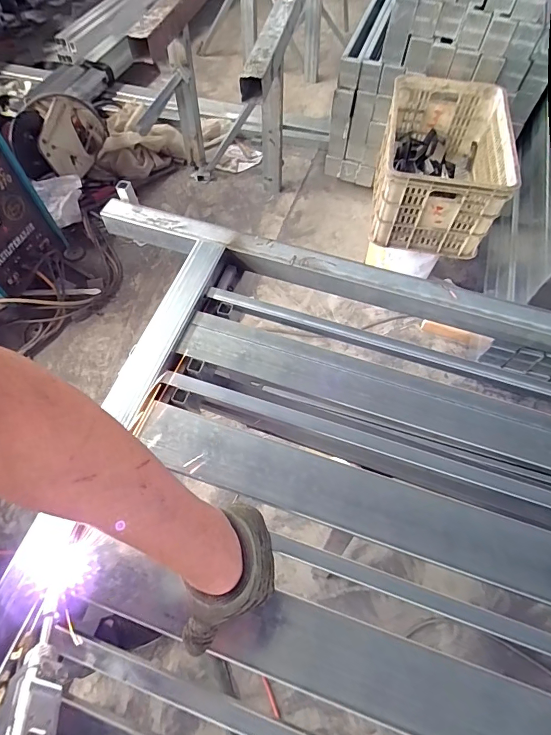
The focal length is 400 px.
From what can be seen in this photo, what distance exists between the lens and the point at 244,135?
215.7cm

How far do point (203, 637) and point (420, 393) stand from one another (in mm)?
395

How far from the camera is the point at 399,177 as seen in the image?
43.21 inches

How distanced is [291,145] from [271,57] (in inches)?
29.96

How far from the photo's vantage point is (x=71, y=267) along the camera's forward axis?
5.724 ft

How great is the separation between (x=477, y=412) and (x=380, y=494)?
0.592 feet

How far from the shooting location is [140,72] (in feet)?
7.65

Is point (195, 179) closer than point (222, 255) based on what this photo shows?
No

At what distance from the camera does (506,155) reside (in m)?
1.15

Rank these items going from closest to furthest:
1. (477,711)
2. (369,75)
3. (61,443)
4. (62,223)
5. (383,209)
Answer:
1. (61,443)
2. (477,711)
3. (383,209)
4. (369,75)
5. (62,223)

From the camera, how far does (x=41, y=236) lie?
1.58m

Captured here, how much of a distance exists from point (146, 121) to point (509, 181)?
164.5cm

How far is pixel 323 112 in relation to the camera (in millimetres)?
2359

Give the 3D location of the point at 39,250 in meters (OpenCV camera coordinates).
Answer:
(-0.914, -0.454, 1.562)

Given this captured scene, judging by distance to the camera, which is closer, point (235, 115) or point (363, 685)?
point (363, 685)

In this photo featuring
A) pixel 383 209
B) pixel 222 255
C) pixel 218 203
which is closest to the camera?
pixel 222 255

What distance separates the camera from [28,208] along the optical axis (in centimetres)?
151.2

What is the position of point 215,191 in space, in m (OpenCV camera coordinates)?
(-0.297, -0.870, 1.986)

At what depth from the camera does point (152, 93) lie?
2327 mm

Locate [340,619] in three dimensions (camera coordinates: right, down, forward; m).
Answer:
(0.071, 0.274, 0.438)

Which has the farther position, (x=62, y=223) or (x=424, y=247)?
(x=62, y=223)

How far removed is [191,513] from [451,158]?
1597mm

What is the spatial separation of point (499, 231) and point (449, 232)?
61.1 centimetres
